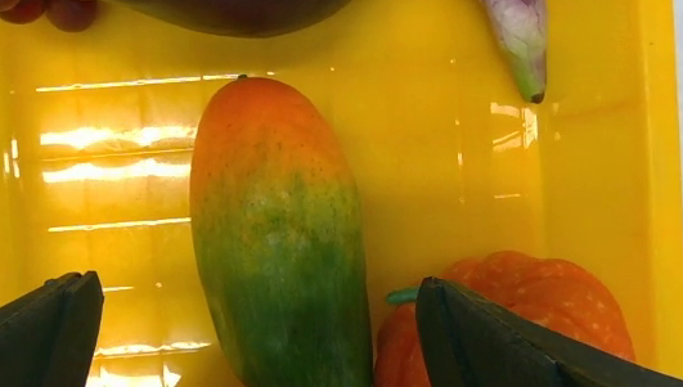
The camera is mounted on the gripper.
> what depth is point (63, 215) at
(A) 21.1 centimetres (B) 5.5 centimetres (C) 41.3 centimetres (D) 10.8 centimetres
A
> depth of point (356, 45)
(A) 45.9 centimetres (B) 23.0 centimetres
B
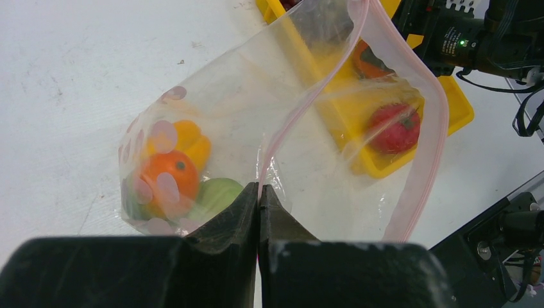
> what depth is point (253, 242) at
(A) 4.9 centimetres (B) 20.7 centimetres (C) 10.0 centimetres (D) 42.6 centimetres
C
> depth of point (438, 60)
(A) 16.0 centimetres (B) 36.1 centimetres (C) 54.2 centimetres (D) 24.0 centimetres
B
